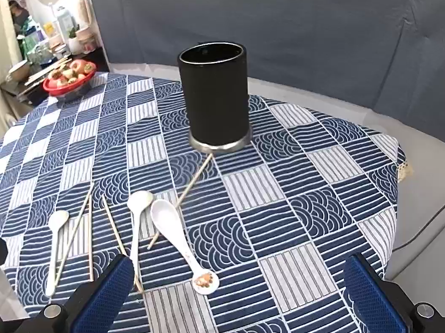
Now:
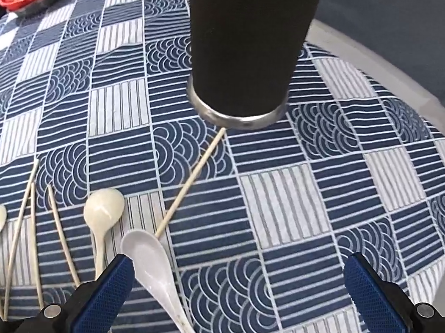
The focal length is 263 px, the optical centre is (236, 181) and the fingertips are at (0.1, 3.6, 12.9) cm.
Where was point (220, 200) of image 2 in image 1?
[211, 189]
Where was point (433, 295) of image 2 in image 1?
[388, 236]
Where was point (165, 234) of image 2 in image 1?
[178, 210]
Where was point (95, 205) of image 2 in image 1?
[134, 199]
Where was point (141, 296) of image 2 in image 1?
[162, 246]
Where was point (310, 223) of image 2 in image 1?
[270, 195]
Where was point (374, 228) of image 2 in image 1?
[319, 194]
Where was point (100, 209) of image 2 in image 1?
[138, 201]
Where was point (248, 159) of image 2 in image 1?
[227, 167]
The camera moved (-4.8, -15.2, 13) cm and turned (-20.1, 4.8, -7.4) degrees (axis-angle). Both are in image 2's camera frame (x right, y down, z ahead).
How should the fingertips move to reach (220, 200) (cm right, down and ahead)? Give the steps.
Match in image 1: (211, 189)
Lens distortion: small
Corrected for the turn = (211, 189) rotated by (20.1, -4.8, 7.4) degrees = (192, 88)
Parallax in y = 88 - 200 = -112 px
Pixels from centre = 88 - 181 = -93 px
Depth = (focal length * move down - pixels from centre * move ahead) / parallax = (263 * (-15.2) - (-93) * 13) / (-112) = (-3997.6 - (-1209)) / (-112) = -2788.6 / (-112) = 24.9 cm
Right of the camera = (x - centre x) * depth / focal length = (220 - 236) * 24.9 / 263 = -1.5 cm
Down from the camera = (y - centre y) * depth / focal length = (200 - 181) * 24.9 / 263 = 1.8 cm
Offset = (right, down, depth) - fingertips = (-1.5, 1.8, 24.9) - (0.1, 3.6, 12.9) = (-1.6, -1.8, 12.0) cm
Between the fingers? no
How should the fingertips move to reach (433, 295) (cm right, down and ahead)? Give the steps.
Match in image 1: (388, 236)
Lens distortion: too large to triangulate
Estimated depth ≈ 22.3 cm
Right of the camera ≈ 23.4 cm
Down from the camera ≈ 13.6 cm
Offset = (right, down, depth) - fingertips = (23.4, 13.6, 22.3) - (0.1, 3.6, 12.9) = (23.3, 10.0, 9.4) cm
Between the fingers? no
